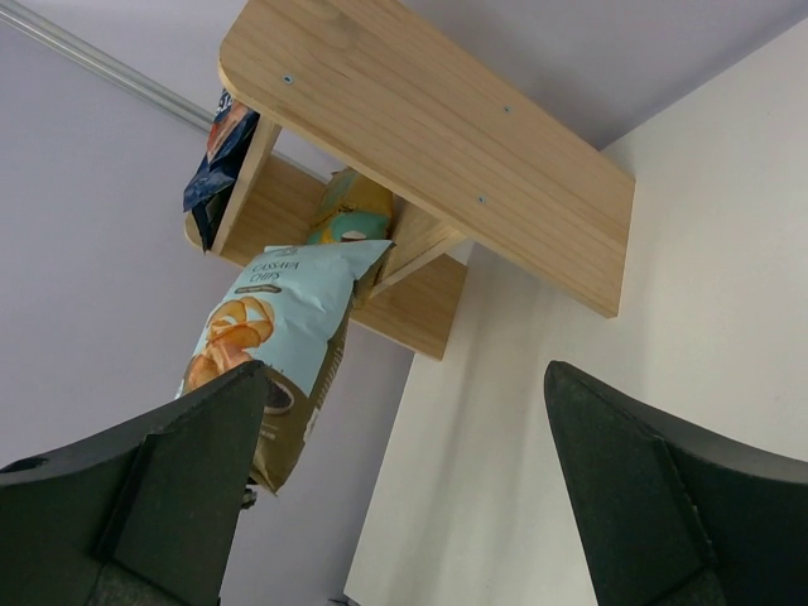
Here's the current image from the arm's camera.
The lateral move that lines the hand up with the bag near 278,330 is 11.3 cm to the left.
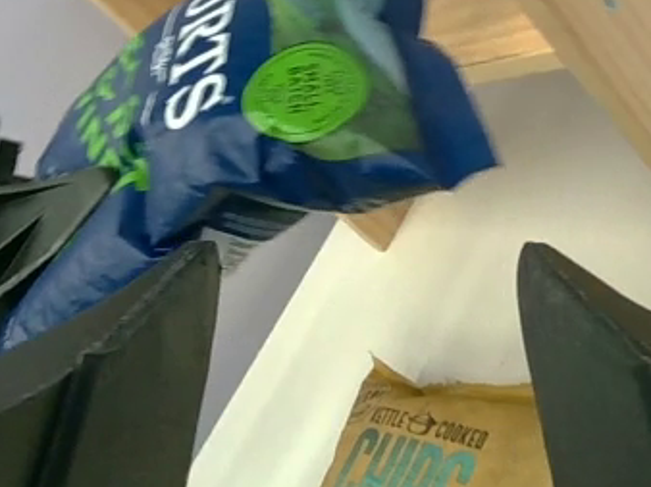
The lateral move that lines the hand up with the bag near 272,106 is 2.2 cm to the left.
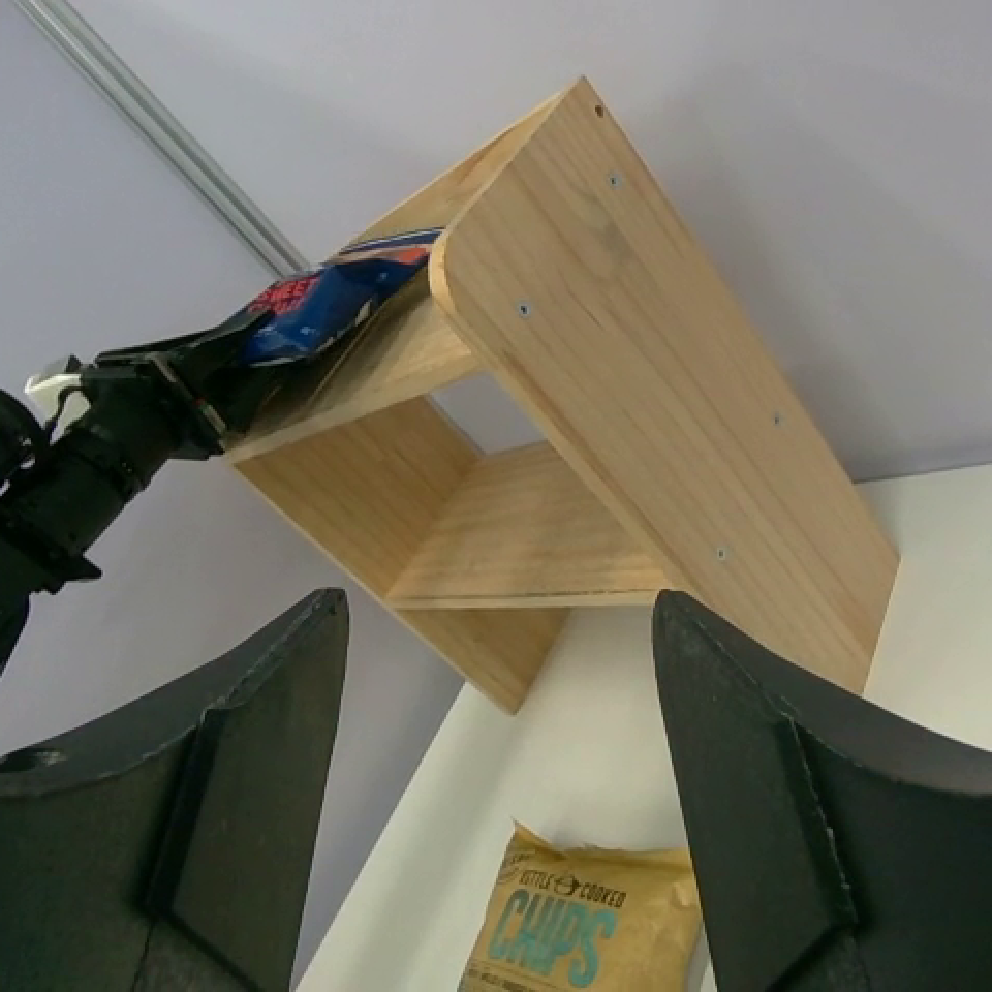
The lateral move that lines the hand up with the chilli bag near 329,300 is 11.2 cm to the left.
